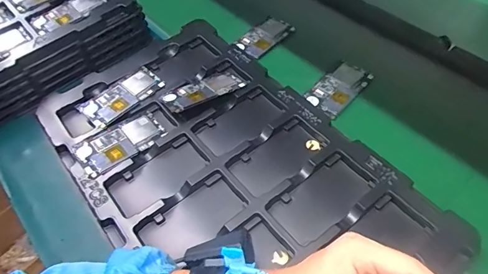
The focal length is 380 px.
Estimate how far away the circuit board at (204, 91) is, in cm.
59.6
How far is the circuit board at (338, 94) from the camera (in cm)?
60.7
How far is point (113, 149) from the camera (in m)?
0.541
